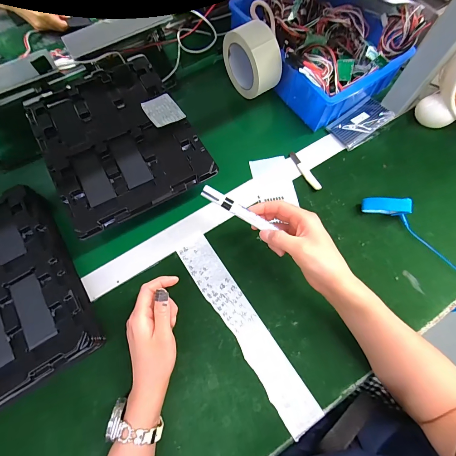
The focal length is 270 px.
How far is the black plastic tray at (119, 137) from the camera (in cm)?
42.8
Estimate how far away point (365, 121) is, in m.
0.50
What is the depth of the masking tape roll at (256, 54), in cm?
49.3
